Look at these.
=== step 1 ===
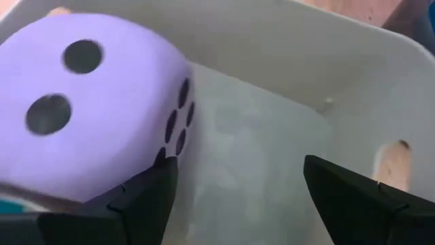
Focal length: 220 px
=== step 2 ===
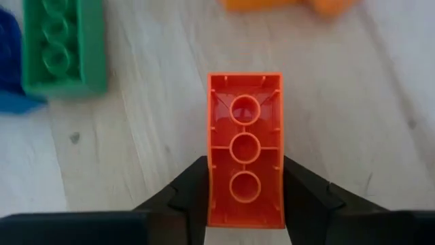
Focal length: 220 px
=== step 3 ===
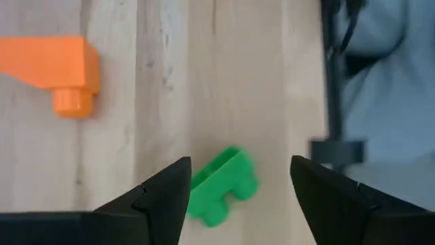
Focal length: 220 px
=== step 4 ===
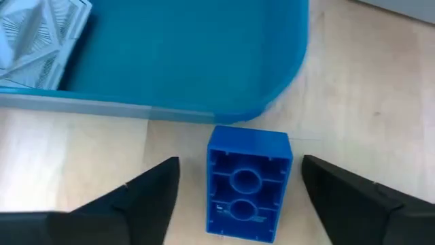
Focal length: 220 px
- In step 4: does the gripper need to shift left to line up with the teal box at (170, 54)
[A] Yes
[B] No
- [A] Yes
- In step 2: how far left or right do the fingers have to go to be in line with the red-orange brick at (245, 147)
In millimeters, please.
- Right by 1mm.
